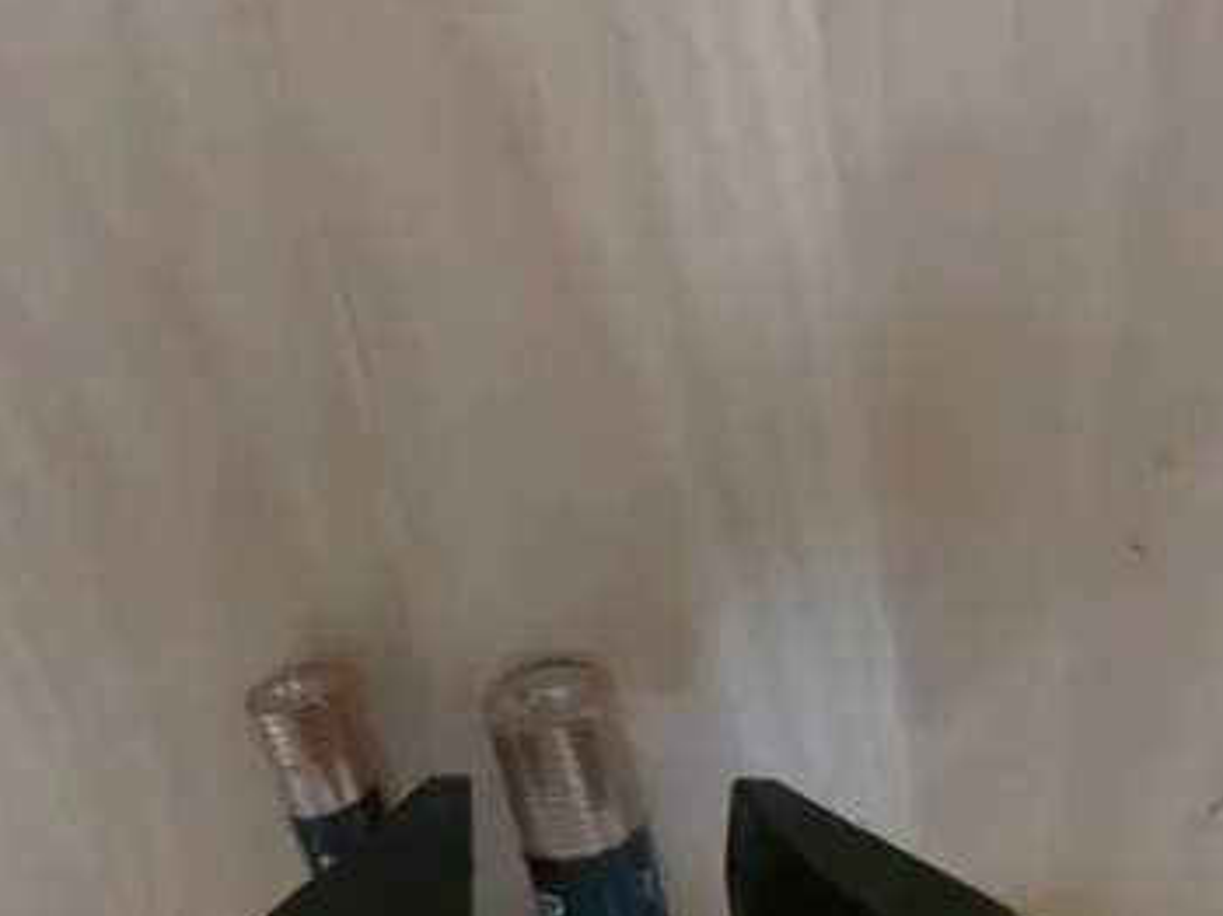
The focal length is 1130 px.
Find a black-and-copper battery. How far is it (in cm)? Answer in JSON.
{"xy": [553, 718], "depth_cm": 11.5}
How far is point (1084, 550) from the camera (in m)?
0.12
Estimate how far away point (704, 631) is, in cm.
12.0
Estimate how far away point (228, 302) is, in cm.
10.4
